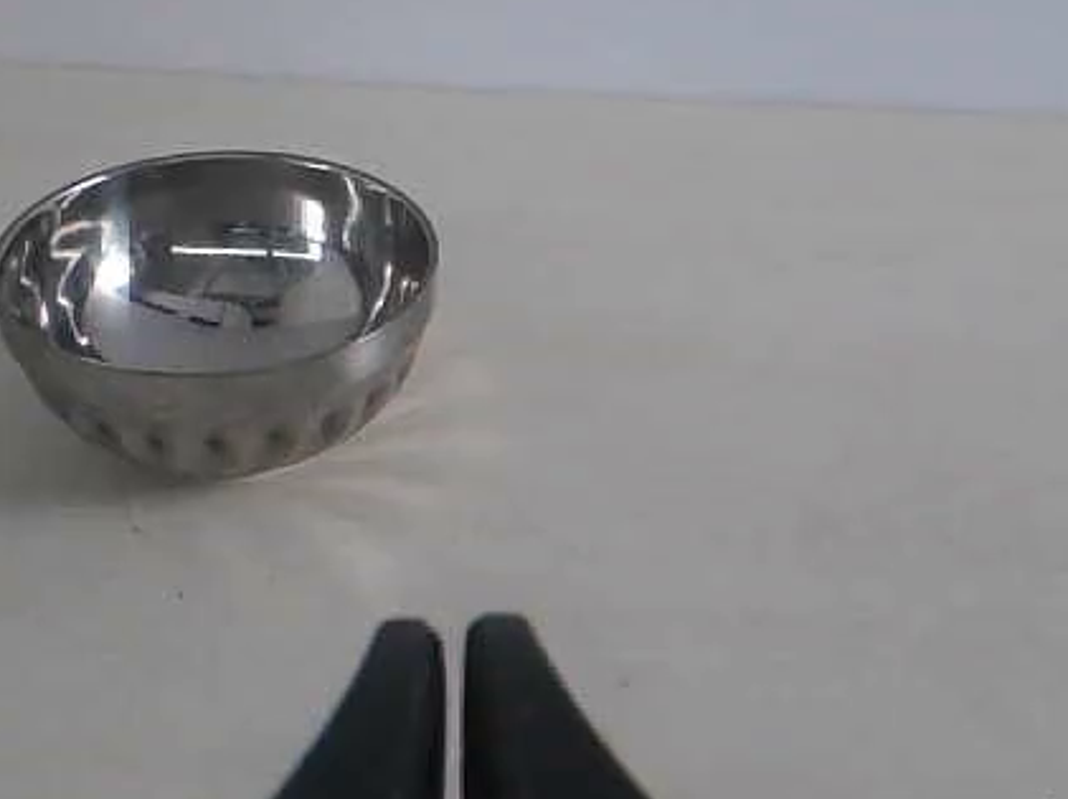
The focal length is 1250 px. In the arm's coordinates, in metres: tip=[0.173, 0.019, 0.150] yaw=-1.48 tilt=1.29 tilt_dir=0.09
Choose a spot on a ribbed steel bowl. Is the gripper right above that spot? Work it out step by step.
Ribbed steel bowl: pixel (211, 310)
Going straight down, the gripper lands: below the image
Gap right in the image ≈ -0.080 m
Gap up in the image ≈ 0.283 m
Image right, in the arm's axes = (cos(yaw), sin(yaw)) = (cos(-1.48), sin(-1.48)) = (0.091, -0.996)
Image up, in the arm's axes = (-sin(yaw), cos(yaw)) = (0.996, 0.091)
Move = gap right × image right + gap up × image up = -0.080 × (0.091, -0.996) + 0.283 × (0.996, 0.091) = (0.275, 0.105) m
New position = tip + move = (0.173, 0.019) + (0.275, 0.105) = (0.448, 0.124) m
Distance to move = √(0.275² + 0.105²) = 0.294 m
Lined up (within 0.02 m)? 0.294 ≥ 0.02, so no
